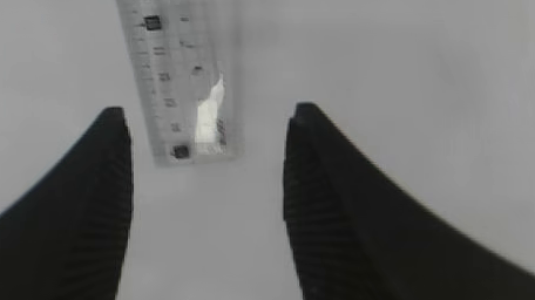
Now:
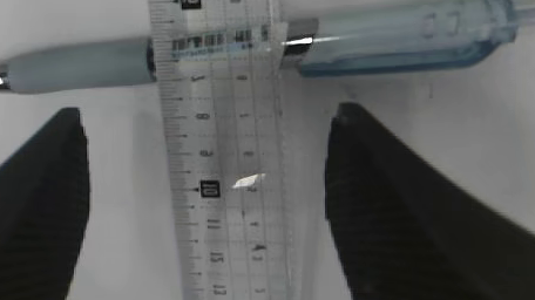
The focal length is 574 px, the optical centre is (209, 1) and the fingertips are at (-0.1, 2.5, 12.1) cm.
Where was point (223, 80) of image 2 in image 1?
out of view
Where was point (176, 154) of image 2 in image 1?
out of view
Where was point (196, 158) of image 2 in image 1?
[139, 0]
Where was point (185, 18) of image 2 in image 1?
out of view
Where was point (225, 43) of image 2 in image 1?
out of view
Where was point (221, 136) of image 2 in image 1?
out of view
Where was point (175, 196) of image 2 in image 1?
[126, 32]
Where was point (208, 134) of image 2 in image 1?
out of view
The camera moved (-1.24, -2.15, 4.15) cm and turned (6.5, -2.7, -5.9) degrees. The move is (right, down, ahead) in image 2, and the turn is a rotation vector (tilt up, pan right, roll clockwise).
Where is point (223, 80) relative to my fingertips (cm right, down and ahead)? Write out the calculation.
Match in image 1: out of view, so can't triangulate
Depth by eye: about 14.3 cm
Right of the camera = (x - centre x) * depth / focal length = (223 - 209) * 14.3 / 574 = 0.3 cm
Down from the camera = (y - centre y) * depth / focal length = (80 - 1) * 14.3 / 574 = 2.0 cm
From the fingertips = (right, down, depth) - fingertips = (0.3, 2.0, 14.3) - (-0.1, 2.5, 12.1) = (0.4, -0.5, 2.2) cm
Between the fingers? no
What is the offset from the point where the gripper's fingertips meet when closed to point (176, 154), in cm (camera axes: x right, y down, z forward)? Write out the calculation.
Match in image 1: out of view, so can't triangulate
Depth by eye: about 15.0 cm
Right of the camera = (x - centre x) * depth / focal length = (176 - 209) * 15.0 / 574 = -0.9 cm
Down from the camera = (y - centre y) * depth / focal length = (154 - 1) * 15.0 / 574 = 4.0 cm
From the fingertips = (right, down, depth) - fingertips = (-0.9, 4.0, 15.0) - (-0.1, 2.5, 12.1) = (-0.8, 1.5, 2.9) cm
Between the fingers? no
